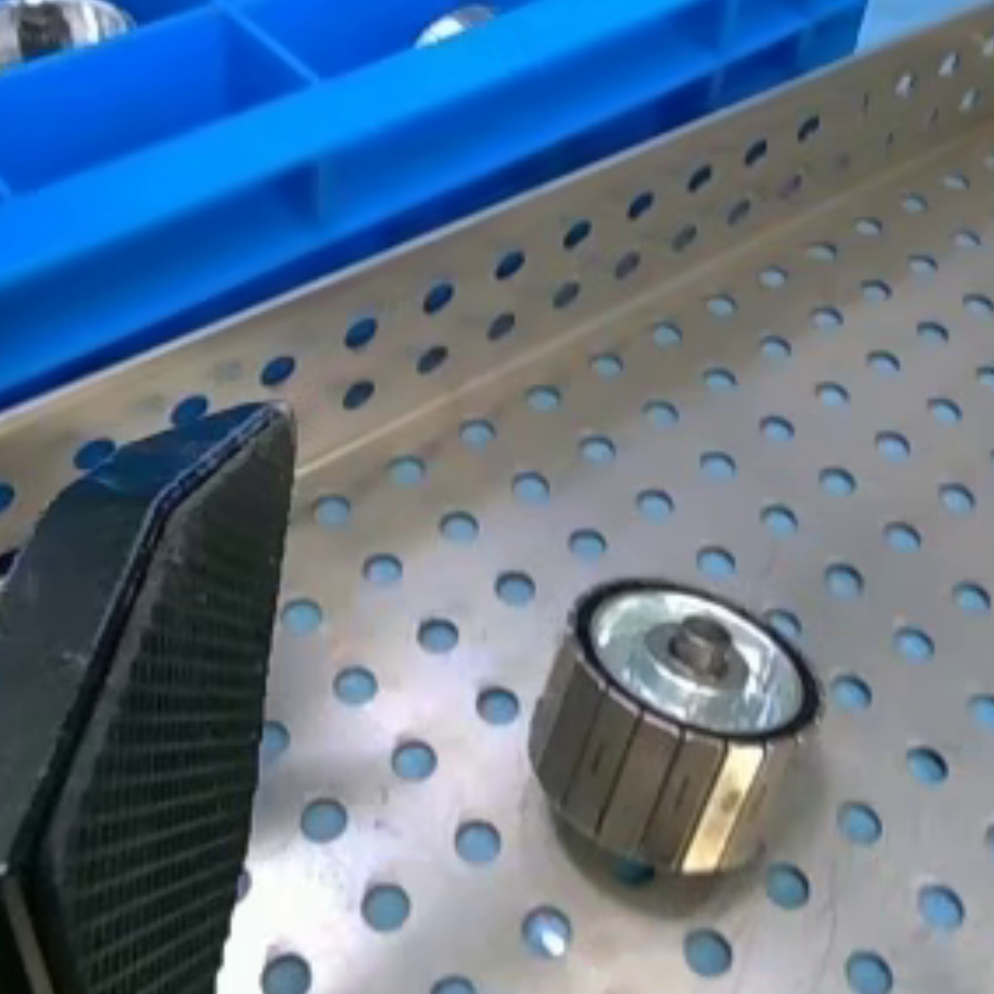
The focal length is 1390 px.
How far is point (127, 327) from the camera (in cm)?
19.9
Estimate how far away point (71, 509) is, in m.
0.079
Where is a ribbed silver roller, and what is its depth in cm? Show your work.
Position in the image: (677, 705)
Edge pixels: (624, 854), (717, 601)
Apparent span = √((717 − 624)² + (854 − 601)²) = 270 px
True span ≈ 3.7 cm
Distance = focal length × true span / apparent span = 1390 × 3.7 / 270 = 19.0 cm
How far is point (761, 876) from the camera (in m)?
0.184
